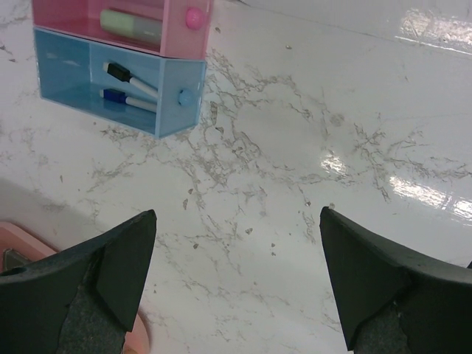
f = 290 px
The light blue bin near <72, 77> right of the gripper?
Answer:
No.
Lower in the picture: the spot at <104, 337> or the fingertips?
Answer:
The spot at <104, 337>.
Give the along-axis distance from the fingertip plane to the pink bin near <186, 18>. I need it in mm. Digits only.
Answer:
200
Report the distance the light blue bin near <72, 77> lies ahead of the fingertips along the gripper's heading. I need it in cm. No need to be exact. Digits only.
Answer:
24
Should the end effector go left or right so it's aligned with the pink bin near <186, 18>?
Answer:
left
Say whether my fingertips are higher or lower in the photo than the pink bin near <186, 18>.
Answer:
Lower.
